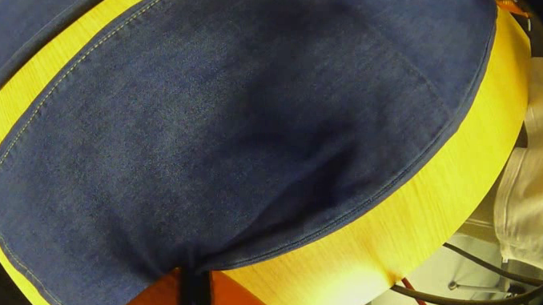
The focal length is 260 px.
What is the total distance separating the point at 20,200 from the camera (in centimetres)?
10.7

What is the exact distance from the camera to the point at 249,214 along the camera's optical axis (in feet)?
0.414

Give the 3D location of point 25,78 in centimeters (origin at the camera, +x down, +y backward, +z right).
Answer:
(-7.3, -11.9, -17.9)

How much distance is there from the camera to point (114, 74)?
123mm

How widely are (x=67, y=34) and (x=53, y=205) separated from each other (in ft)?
0.469

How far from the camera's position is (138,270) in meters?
0.115

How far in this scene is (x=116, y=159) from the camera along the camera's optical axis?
119mm

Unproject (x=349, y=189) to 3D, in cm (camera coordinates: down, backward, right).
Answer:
(2.1, -13.0, 4.2)

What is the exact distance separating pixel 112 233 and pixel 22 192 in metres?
0.080

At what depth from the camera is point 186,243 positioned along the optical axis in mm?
120

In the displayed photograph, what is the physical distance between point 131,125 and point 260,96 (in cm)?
7.1

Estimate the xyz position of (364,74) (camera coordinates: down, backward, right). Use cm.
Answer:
(-5.1, -13.7, 5.7)

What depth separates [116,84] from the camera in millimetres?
122

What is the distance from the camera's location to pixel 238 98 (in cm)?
12.9

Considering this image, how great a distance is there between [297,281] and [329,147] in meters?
0.085

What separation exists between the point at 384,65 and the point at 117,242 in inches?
7.75

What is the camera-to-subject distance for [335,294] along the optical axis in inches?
5.15

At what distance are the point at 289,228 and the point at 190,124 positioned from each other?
79mm
